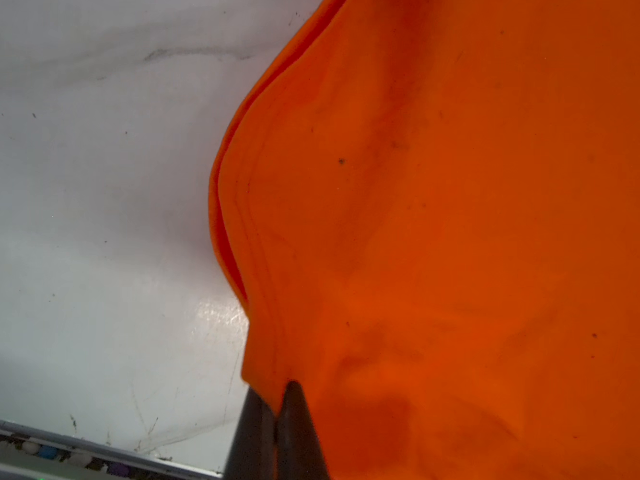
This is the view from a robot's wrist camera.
[request] Camera distance of pixel x=424, y=273?
1. 0.07 m
2. 0.05 m
3. 0.15 m
4. 0.10 m
[reply] 3.
[request] Is the distance from the camera to pixel x=145, y=99 smaller than the distance from the camera to pixel x=292, y=392?
1. No
2. Yes
[reply] 1.
[request] Which one is more distant from the lens: pixel x=482, y=44 or pixel x=509, y=434?
1. pixel x=509, y=434
2. pixel x=482, y=44
[reply] 1.
